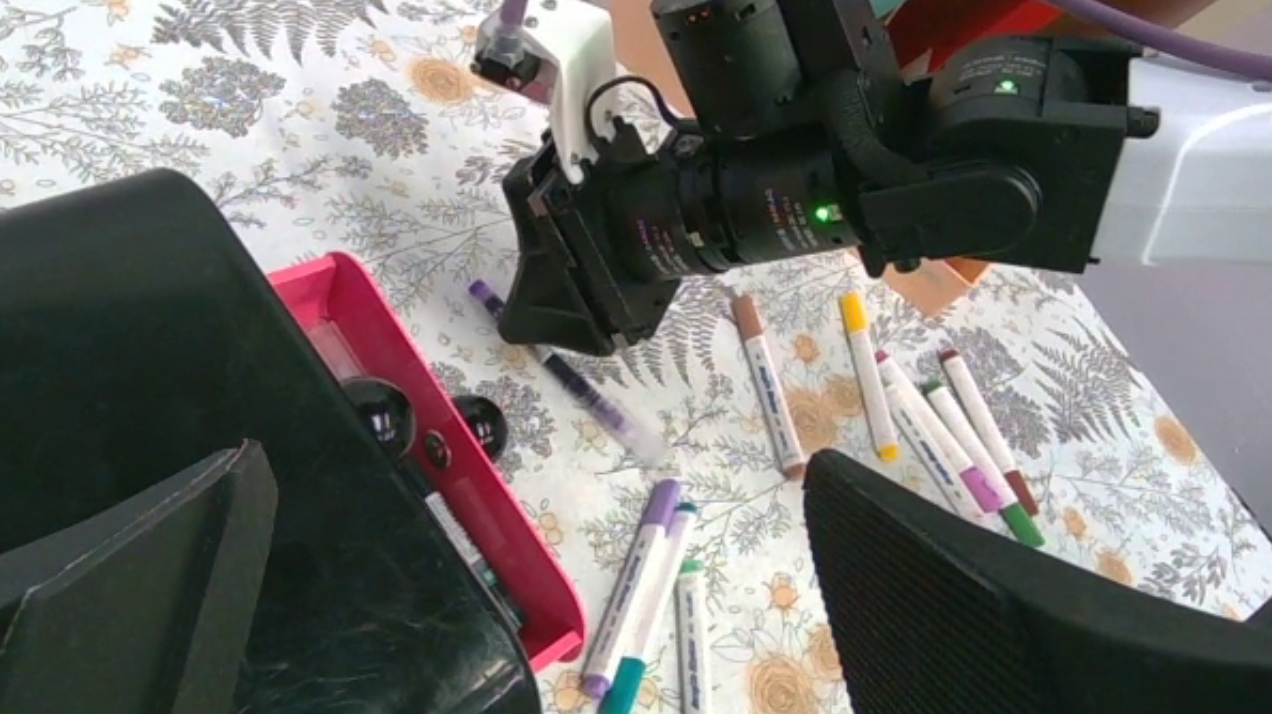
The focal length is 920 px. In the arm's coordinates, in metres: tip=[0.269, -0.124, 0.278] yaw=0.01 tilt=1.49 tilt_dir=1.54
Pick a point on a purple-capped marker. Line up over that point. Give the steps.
Purple-capped marker: at (650, 546)
Where the gripper would land: (394, 617)
Error right in the picture ≈ 0.165 m
Error up in the picture ≈ 0.108 m
Picture right, in the arm's axes = (cos(yaw), sin(yaw)) = (cos(0.01), sin(0.01)) = (1.000, 0.010)
Picture up, in the arm's axes = (-sin(yaw), cos(yaw)) = (-0.010, 1.000)
Move = error right · picture right + error up · picture up = 0.165 · (1.000, 0.010) + 0.108 · (-0.010, 1.000) = (0.164, 0.110) m
Target = tip + move = (0.269, -0.124) + (0.164, 0.110) = (0.433, -0.014) m
Length of the move = √(0.164² + 0.110²) = 0.197 m
Lined up already (within 0.02 m)? 0.197 ≥ 0.02, so no
